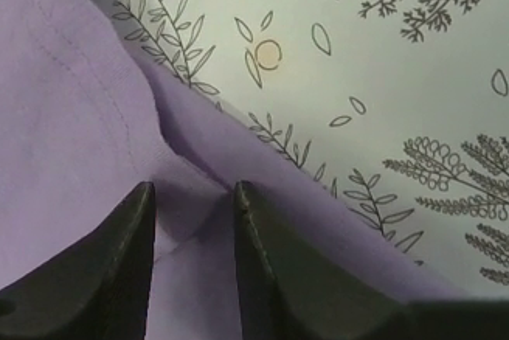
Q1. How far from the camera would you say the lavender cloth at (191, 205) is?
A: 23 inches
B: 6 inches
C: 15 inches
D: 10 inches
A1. B

